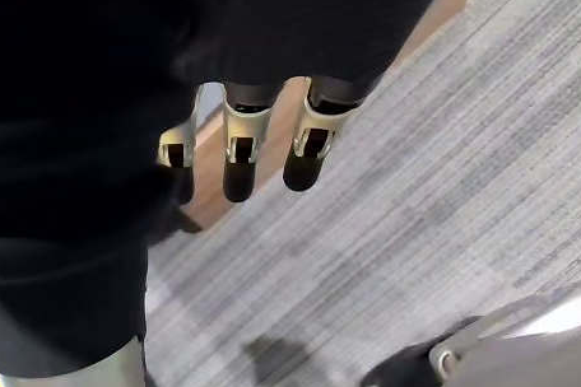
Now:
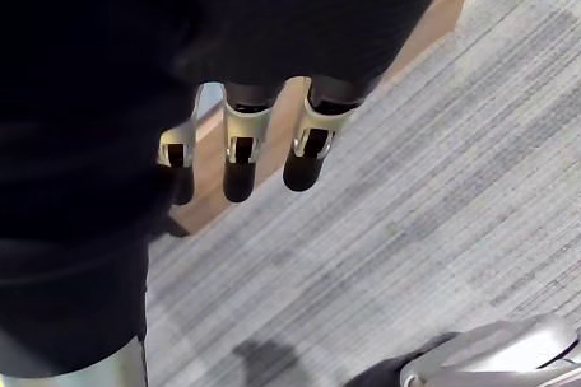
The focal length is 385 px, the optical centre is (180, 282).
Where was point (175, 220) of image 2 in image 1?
[187, 216]
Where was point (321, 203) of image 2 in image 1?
[335, 192]
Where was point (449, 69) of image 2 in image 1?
[460, 50]
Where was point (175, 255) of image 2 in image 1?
[189, 251]
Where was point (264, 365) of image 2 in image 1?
[284, 357]
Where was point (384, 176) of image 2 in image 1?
[398, 161]
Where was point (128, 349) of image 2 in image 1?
on the gripper
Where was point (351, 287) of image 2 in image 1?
[369, 274]
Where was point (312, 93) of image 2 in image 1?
on the gripper
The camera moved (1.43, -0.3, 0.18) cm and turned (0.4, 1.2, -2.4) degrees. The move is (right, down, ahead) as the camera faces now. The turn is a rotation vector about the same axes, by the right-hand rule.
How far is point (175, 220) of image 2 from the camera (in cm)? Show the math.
In image 1: (187, 216)
Lens distortion: small
Without the rotation = (187, 216) rotated by (-0.4, -1.2, 2.4) degrees = (182, 219)
Shift in x = 182 − 175 = 7 px, too small to triangulate
Estimated depth ≈ 64.4 cm
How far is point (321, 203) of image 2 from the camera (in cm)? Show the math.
In image 1: (335, 192)
Lens distortion: small
Without the rotation = (335, 192) rotated by (-0.4, -1.2, 2.4) degrees = (329, 202)
Shift in x = 329 − 321 = 8 px, too small to triangulate
Estimated depth ≈ 63.4 cm
